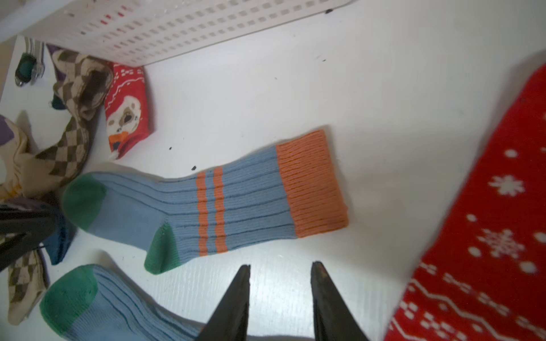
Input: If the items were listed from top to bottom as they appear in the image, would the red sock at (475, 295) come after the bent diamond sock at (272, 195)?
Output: yes
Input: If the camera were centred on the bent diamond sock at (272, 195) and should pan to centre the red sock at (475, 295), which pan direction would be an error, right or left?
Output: left
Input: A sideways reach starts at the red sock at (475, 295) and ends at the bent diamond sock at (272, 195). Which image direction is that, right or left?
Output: left
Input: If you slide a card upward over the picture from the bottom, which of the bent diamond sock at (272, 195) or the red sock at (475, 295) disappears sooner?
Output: the red sock
